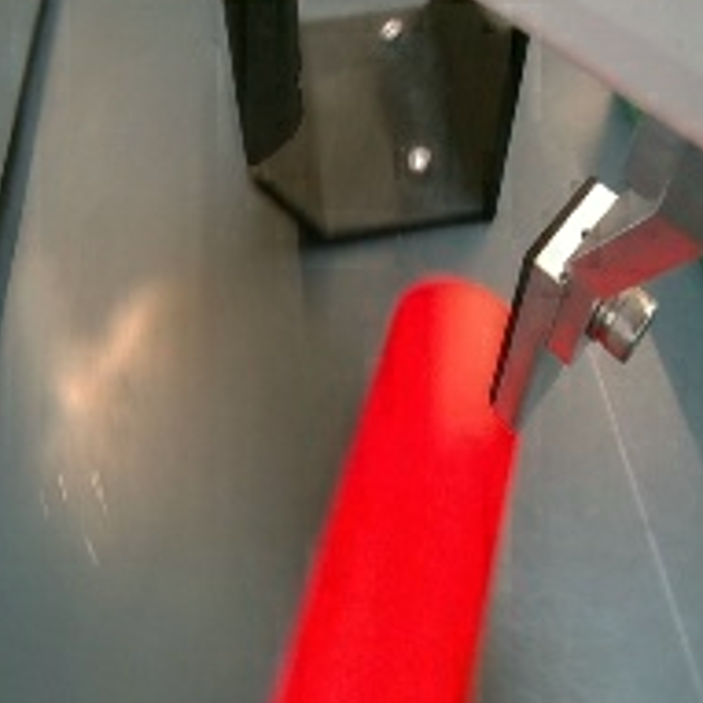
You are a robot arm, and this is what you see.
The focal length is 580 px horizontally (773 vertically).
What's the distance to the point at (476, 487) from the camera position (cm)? 15.9
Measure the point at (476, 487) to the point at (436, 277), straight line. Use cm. 10.4
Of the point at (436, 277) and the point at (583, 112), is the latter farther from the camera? yes
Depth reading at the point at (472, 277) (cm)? 24.8
